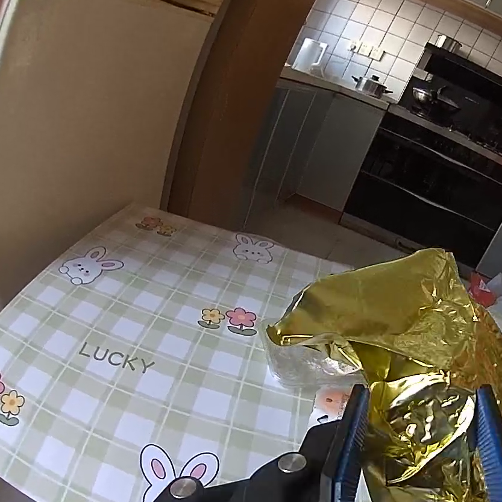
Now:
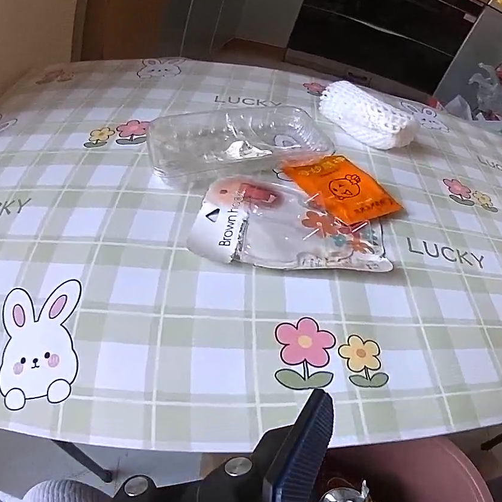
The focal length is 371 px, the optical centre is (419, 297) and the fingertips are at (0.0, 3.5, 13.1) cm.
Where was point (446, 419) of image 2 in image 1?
out of view
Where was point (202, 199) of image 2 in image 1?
[312, 404]
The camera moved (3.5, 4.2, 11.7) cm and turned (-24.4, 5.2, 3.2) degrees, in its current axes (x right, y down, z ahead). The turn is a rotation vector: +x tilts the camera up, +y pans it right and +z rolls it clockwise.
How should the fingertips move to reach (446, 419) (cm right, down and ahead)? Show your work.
In image 1: out of view, so can't triangulate
Depth ≈ 25.4 cm
Right of the camera ≈ 1.9 cm
Down from the camera ≈ 8.7 cm
Offset = (right, down, depth) − fingertips = (1.9, 8.7, 25.4) − (0.0, 3.5, 13.1) = (1.9, 5.2, 12.3) cm
Between the fingers? no
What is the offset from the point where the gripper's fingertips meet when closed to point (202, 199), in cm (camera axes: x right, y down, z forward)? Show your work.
In image 1: (312, 404)
Lens distortion: too large to triangulate
Depth ≈ 27.1 cm
Right of the camera ≈ -18.7 cm
Down from the camera ≈ -8.4 cm
Offset = (right, down, depth) − fingertips = (-18.7, -8.4, 27.1) − (0.0, 3.5, 13.1) = (-18.7, -11.9, 14.0) cm
Between the fingers? no
